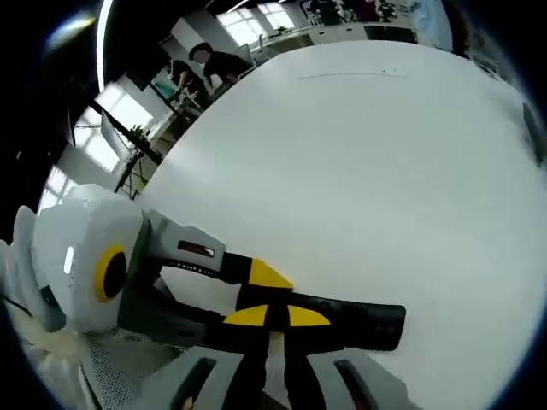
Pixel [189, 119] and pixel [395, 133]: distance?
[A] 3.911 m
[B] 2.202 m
B

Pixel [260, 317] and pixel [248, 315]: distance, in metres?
0.006 m

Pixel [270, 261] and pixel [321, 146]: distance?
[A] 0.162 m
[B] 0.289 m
A

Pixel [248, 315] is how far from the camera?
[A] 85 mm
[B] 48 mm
A

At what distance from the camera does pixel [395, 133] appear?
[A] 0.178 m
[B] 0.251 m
A

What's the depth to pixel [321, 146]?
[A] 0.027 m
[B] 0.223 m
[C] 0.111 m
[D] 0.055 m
B

